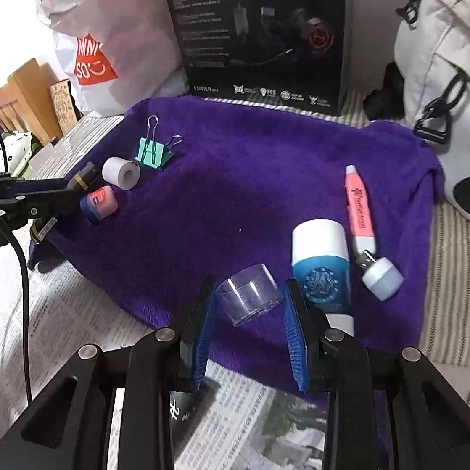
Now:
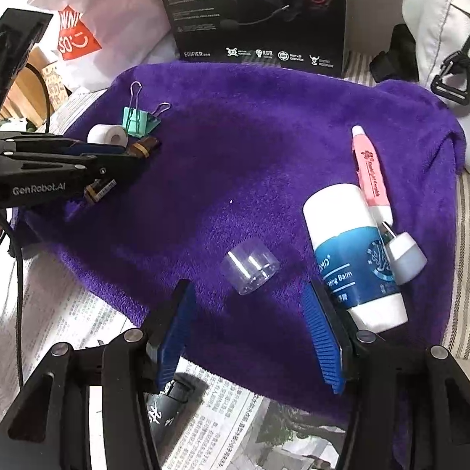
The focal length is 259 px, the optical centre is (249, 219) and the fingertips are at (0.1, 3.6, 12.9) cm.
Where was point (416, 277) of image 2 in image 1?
[395, 293]
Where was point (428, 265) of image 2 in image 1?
[405, 283]
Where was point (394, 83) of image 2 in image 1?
[382, 124]
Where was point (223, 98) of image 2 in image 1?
[231, 134]
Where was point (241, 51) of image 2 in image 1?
[247, 88]
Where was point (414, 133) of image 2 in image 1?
[398, 170]
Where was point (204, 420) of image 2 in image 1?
[215, 415]
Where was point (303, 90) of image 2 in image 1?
[301, 131]
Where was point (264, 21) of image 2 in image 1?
[269, 62]
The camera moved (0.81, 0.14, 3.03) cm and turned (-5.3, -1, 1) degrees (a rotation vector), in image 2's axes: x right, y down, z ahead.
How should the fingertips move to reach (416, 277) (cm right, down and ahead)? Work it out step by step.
In image 1: (395, 293)
Lens distortion: too large to triangulate
Estimated depth ≈ 11.7 cm
Right of the camera ≈ 9.0 cm
Down from the camera ≈ 3.1 cm
Offset = (right, down, depth) - fingertips = (9.0, 3.1, 11.7) - (0.1, 3.6, 12.9) = (8.9, -0.5, -1.2) cm
Between the fingers? no
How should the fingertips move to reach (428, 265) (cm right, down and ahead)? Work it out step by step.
In image 1: (405, 283)
Lens distortion: too large to triangulate
Estimated depth ≈ 11.2 cm
Right of the camera ≈ 9.4 cm
Down from the camera ≈ 2.4 cm
Offset = (right, down, depth) - fingertips = (9.4, 2.4, 11.2) - (0.1, 3.6, 12.9) = (9.3, -1.2, -1.7) cm
Between the fingers? no
